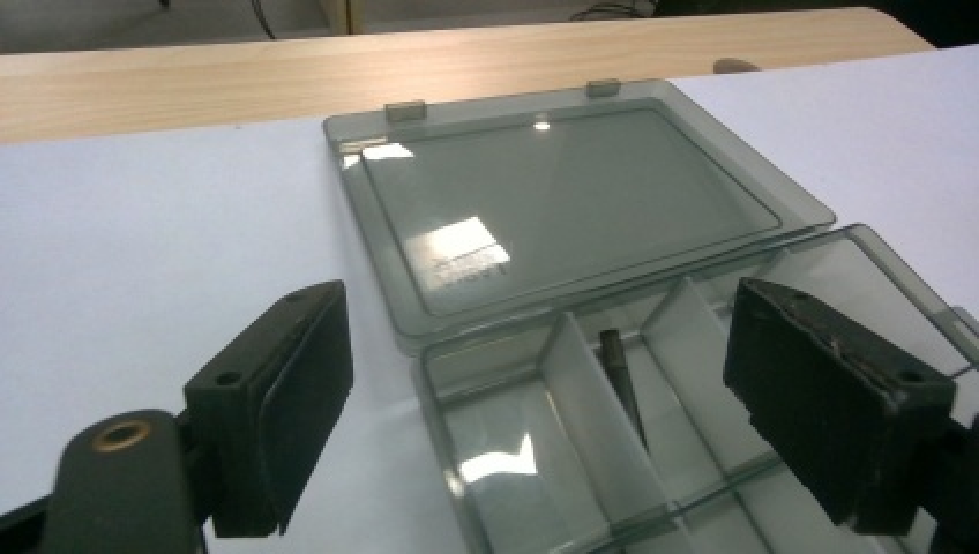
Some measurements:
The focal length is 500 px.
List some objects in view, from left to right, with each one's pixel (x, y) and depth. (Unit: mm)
1. white paper sheet: [128, 264]; 188 mm
2. clear plastic compartment box: [562, 271]; 220 mm

